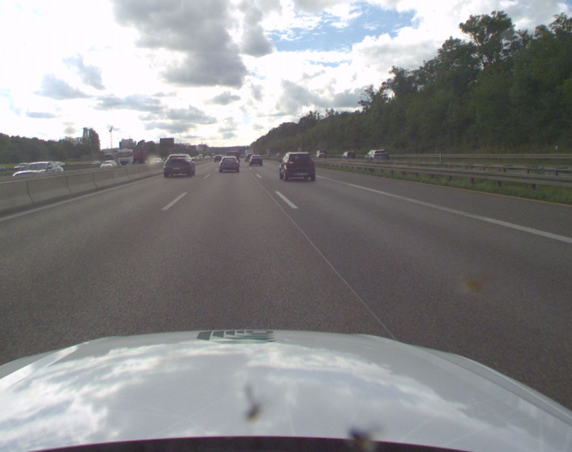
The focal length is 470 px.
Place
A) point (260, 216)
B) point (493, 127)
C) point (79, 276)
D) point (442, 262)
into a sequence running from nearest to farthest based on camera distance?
point (79, 276) → point (442, 262) → point (260, 216) → point (493, 127)

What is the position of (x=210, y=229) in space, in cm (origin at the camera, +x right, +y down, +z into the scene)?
(-161, 7, 956)

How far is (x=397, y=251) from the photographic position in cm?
757

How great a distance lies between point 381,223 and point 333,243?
2.63m

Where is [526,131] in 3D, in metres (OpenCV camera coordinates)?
(21.20, -8.59, 44.07)

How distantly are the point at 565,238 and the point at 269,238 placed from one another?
197 inches

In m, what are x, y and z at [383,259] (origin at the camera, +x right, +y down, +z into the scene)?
(1.30, 0.44, 6.95)

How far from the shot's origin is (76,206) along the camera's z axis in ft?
46.2

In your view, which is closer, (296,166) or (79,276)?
(79,276)

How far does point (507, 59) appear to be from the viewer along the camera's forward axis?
58555mm

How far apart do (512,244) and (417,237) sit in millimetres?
1434

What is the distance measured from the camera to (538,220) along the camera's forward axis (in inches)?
426

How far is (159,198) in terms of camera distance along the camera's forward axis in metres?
16.4

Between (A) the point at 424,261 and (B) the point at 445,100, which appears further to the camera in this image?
(B) the point at 445,100

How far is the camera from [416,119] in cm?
6992

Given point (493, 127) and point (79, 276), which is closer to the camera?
point (79, 276)

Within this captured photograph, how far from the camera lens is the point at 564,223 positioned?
10.4m

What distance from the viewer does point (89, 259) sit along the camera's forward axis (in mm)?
6883

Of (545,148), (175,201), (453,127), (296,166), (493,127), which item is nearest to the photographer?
(175,201)

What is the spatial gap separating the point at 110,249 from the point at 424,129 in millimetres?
65238

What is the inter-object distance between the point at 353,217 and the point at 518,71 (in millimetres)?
50756

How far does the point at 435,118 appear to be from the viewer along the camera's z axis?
204ft

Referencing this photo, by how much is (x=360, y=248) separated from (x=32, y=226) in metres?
7.27
